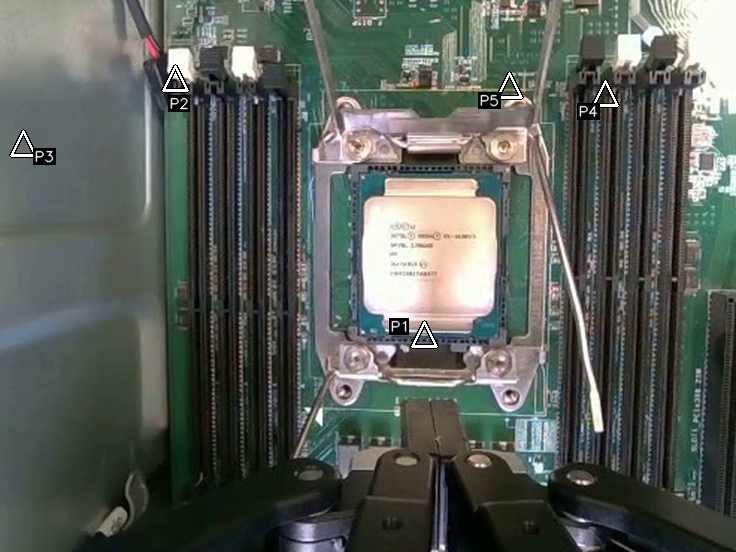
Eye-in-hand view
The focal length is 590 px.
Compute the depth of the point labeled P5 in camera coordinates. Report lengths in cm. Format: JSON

{"value_cm": 18.8}

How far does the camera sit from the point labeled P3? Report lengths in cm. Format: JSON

{"value_cm": 13.9}

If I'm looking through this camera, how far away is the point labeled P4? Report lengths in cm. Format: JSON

{"value_cm": 18.0}

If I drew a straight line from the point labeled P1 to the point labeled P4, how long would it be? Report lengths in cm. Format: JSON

{"value_cm": 9.6}

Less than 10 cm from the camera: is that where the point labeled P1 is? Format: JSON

{"value": false}

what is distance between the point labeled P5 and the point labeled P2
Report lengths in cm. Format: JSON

{"value_cm": 10.7}

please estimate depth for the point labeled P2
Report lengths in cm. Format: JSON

{"value_cm": 18.4}

